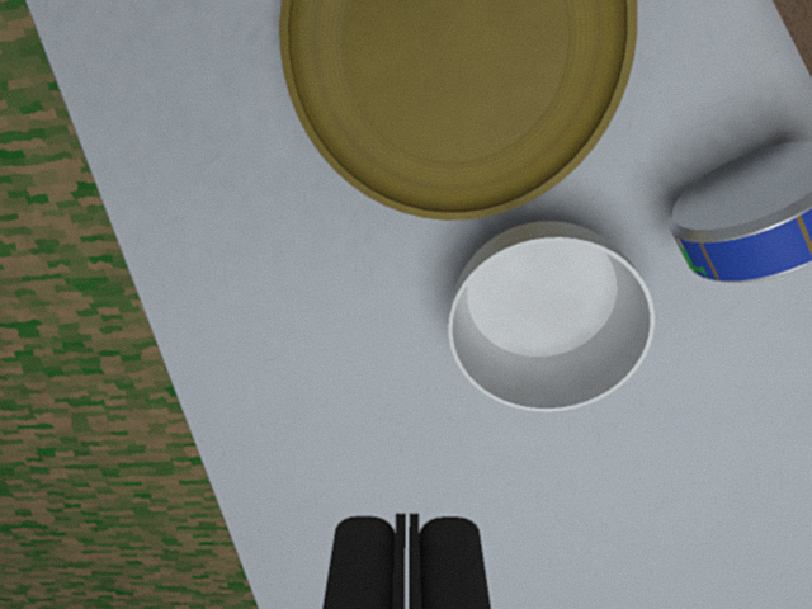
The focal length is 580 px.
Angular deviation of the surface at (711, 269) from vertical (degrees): 32
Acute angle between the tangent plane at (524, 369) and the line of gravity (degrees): 17
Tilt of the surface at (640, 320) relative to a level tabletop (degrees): 86
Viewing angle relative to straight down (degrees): 29
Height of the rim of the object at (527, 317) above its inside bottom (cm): 5
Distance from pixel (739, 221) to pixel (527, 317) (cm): 15
